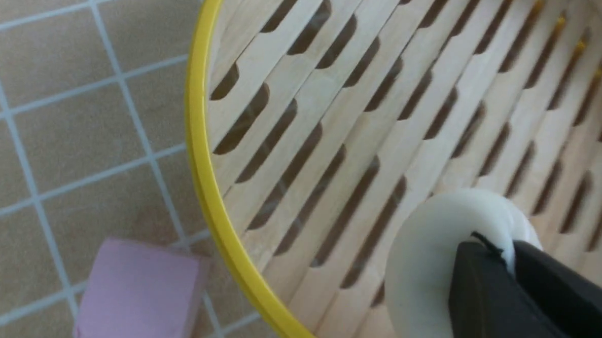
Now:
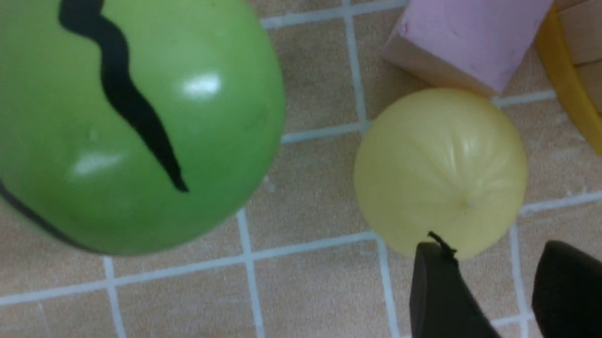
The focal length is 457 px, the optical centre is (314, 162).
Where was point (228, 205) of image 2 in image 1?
out of view
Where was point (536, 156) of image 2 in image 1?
out of view
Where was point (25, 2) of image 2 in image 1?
out of view
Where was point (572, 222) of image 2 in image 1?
out of view
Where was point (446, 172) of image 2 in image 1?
out of view
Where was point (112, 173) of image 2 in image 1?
out of view
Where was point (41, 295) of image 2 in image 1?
out of view
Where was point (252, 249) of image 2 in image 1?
out of view
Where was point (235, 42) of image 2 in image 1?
out of view
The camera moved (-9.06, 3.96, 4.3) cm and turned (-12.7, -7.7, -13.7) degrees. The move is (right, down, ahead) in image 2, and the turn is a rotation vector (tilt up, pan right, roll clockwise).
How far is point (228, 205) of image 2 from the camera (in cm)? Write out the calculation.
Match in image 1: out of view, so can't triangulate
Depth ≈ 10.9 cm
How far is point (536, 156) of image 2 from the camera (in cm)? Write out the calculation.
Match in image 1: out of view, so can't triangulate
Depth ≈ 16.5 cm
